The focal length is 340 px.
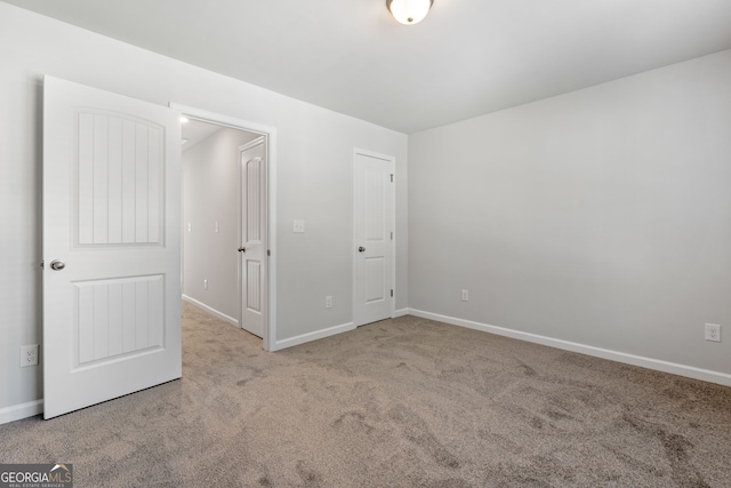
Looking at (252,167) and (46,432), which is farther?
(252,167)

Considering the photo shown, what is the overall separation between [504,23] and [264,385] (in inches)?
113

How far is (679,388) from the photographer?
2398mm

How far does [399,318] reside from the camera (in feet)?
14.3

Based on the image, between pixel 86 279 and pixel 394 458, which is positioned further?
pixel 86 279

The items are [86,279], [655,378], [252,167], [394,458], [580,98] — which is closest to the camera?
[394,458]

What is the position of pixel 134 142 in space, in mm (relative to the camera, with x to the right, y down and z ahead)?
(-1568, -689, 2287)

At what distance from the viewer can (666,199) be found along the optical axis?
8.74 ft

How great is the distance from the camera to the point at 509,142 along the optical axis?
140 inches

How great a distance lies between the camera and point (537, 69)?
2.67m

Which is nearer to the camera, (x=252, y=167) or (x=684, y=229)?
(x=684, y=229)

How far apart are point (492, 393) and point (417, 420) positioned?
67 centimetres

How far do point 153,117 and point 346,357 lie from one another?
2382mm

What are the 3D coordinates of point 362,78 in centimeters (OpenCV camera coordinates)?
(-2, -140, 284)

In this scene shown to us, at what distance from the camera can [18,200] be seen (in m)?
1.96

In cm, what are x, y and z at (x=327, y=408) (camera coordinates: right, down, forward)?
(-24, 103, 211)

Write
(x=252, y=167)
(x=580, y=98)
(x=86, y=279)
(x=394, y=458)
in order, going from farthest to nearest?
(x=252, y=167), (x=580, y=98), (x=86, y=279), (x=394, y=458)

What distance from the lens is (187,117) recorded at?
8.63 feet

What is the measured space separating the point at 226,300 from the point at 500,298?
3238mm

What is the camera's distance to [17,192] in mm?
1953

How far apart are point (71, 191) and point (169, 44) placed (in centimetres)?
117

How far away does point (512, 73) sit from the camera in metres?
2.75

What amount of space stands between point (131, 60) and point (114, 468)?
249cm
